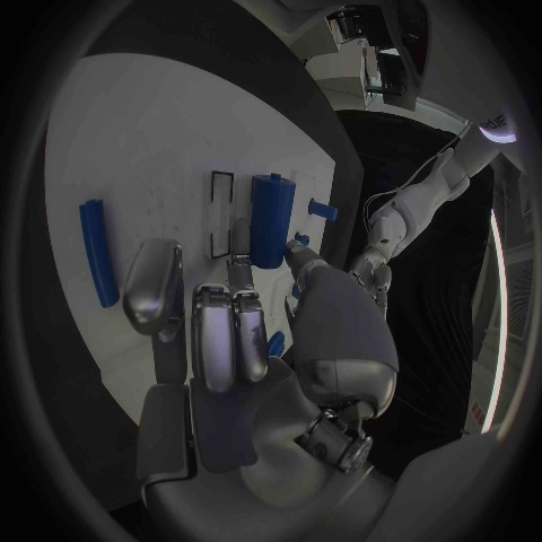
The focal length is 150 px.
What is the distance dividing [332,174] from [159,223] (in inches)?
12.46

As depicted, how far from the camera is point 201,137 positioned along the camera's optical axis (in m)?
0.09

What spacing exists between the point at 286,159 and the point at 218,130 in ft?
0.31

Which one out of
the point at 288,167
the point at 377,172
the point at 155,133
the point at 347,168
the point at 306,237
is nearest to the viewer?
the point at 155,133

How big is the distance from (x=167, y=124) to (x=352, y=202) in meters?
0.57

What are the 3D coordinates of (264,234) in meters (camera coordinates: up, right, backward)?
(0.024, -0.002, -0.124)

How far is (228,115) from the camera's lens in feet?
0.33

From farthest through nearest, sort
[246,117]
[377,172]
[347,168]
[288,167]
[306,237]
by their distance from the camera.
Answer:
[377,172]
[347,168]
[306,237]
[288,167]
[246,117]

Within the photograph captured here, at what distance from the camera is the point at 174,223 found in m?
0.10

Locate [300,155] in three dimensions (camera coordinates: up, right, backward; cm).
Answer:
(12.9, 4.7, -18.5)

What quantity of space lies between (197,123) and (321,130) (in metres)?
0.22

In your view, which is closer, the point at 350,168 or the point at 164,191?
the point at 164,191

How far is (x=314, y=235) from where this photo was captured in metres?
0.28

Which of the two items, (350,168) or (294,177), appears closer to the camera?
(294,177)

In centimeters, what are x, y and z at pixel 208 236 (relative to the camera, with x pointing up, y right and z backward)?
(2.4, -5.1, -12.4)

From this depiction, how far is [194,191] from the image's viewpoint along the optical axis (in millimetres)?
103

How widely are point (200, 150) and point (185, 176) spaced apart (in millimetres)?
20

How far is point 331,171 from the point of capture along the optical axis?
0.27 metres

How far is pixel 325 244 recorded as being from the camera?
0.36 m

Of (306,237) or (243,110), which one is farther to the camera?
(306,237)

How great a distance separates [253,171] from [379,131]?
144.7cm

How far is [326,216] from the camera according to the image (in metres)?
0.21

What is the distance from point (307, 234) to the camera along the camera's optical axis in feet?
0.84
